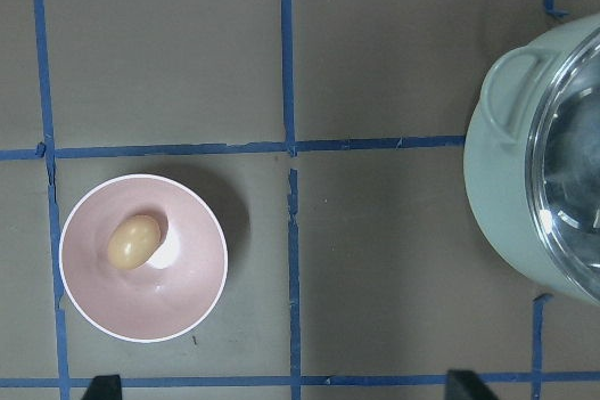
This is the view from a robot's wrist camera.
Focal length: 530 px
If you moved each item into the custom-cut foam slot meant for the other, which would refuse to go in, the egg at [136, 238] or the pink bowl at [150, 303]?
the pink bowl
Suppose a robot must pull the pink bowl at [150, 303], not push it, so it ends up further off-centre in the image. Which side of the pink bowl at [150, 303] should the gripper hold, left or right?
left
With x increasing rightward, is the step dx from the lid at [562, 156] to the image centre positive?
no
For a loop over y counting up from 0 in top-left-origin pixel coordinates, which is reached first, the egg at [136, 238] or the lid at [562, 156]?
the lid
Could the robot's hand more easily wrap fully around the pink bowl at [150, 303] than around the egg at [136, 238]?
no
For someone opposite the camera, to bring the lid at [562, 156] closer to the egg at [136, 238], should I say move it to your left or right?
right
